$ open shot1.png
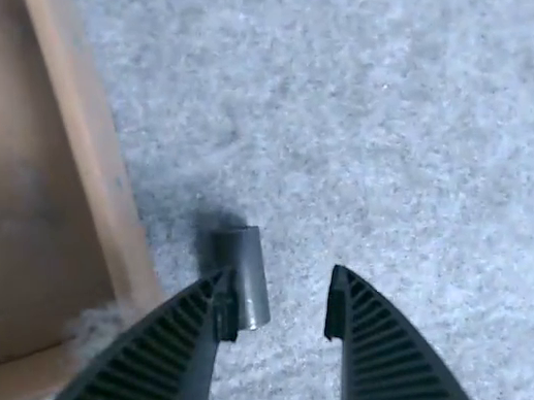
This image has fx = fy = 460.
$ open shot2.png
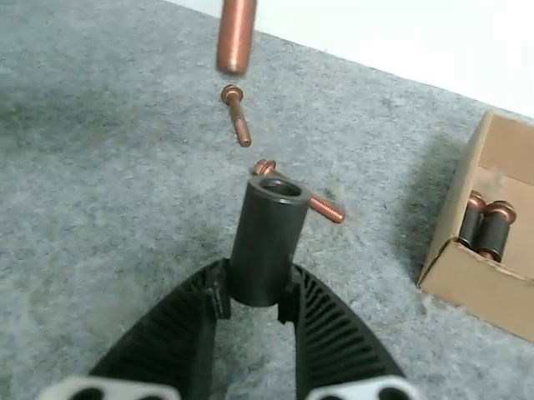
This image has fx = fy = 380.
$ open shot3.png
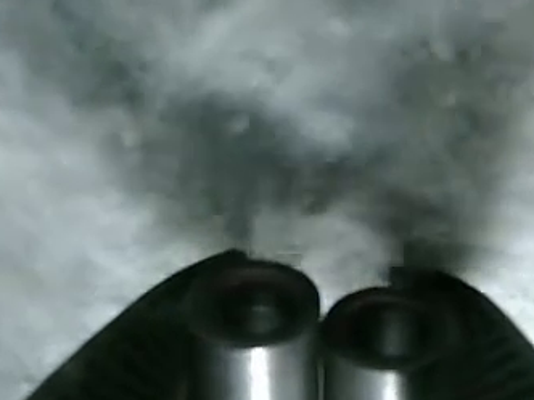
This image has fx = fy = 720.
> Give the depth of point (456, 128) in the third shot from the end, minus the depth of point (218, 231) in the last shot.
67 mm
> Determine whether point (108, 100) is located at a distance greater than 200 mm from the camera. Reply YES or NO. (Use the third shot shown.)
NO
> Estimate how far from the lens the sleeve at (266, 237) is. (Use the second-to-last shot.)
105 mm
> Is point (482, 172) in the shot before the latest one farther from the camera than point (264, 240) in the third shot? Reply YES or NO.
YES
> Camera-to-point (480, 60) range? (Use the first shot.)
193 mm
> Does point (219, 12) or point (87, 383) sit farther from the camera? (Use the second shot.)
point (219, 12)
